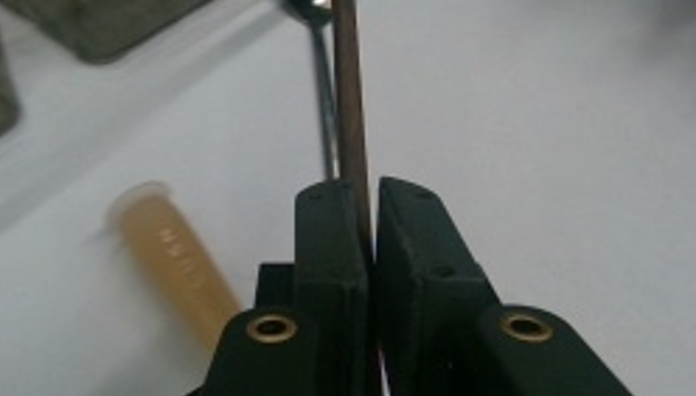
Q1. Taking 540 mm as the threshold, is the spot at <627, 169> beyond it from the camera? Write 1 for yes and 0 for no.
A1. 0

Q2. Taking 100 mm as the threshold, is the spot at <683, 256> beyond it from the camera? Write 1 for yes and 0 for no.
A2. 1

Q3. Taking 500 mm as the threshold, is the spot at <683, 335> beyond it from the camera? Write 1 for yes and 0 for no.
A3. 0

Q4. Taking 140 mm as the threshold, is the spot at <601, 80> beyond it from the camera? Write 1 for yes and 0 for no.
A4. 1

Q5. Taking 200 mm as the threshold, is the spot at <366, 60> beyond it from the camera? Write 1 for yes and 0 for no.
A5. 1

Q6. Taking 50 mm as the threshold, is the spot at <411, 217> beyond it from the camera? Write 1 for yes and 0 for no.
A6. 1

